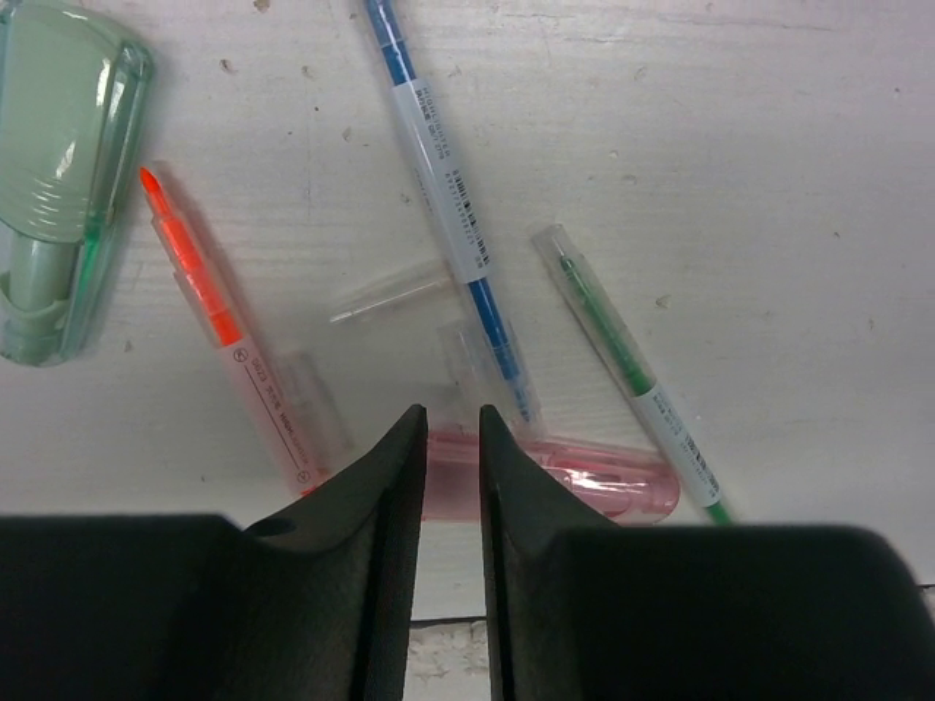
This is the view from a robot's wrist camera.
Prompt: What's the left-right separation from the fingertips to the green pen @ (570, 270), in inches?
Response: right by 1.3

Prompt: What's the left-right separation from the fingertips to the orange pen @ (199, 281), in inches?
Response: left by 2.4

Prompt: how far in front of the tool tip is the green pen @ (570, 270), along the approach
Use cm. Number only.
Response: 3.7

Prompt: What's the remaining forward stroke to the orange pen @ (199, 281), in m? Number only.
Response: 0.028

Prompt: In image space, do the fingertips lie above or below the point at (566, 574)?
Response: above

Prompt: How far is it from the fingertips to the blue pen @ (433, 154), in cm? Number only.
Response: 7.4

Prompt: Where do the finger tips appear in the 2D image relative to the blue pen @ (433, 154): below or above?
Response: below

